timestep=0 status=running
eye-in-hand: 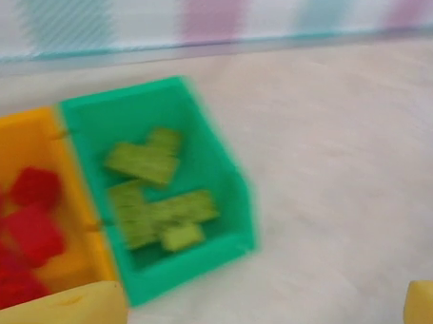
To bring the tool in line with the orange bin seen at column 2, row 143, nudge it left.
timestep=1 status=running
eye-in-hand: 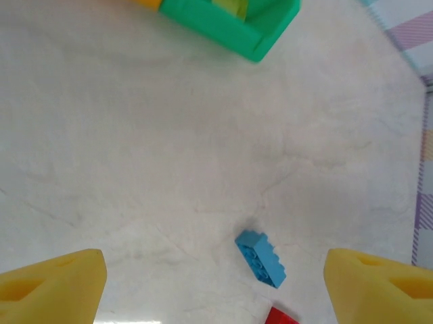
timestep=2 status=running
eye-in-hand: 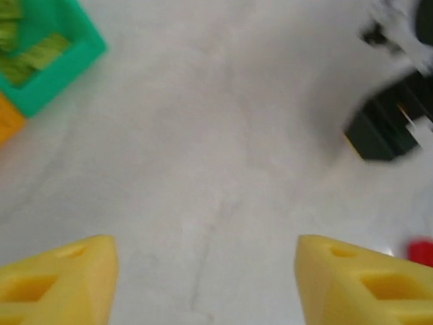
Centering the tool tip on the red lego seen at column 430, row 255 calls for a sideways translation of 216 millimeters right.
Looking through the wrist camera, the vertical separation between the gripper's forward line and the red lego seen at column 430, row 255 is 183 millimeters down.
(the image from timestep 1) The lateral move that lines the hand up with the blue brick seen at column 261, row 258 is 51 millimeters right.
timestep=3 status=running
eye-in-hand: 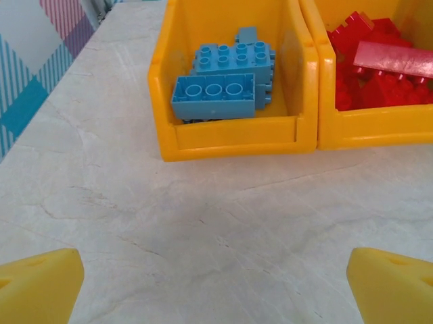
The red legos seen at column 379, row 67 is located 206 millimeters from the end effector's fingertips.
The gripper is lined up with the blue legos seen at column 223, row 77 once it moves 8 millimeters right and 40 millimeters up.
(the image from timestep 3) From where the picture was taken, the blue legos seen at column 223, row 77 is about 212 millimeters away.
